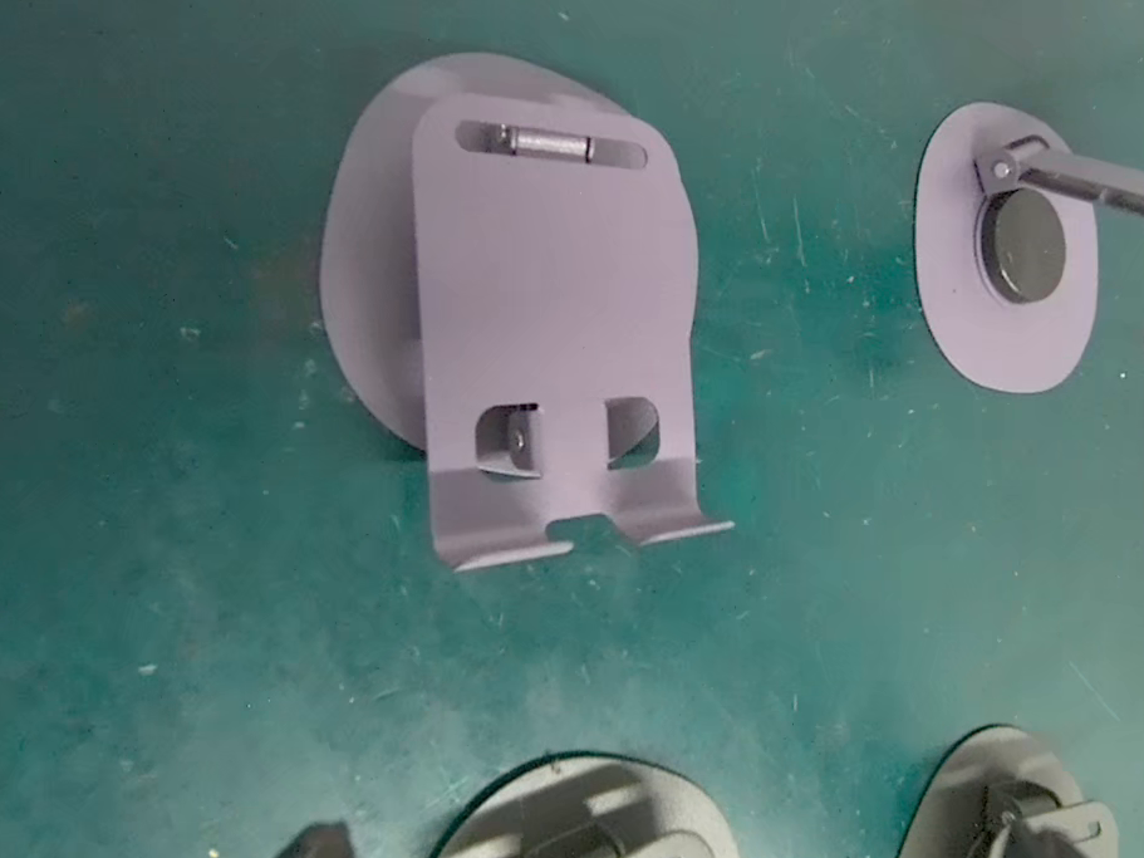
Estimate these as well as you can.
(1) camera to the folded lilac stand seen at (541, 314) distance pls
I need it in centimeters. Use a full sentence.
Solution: The estimated depth of the folded lilac stand seen at (541, 314) from the camera is 16.7 centimeters.
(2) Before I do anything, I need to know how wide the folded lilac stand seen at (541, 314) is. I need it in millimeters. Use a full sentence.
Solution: The real-world width of the folded lilac stand seen at (541, 314) is close to 77 millimeters.
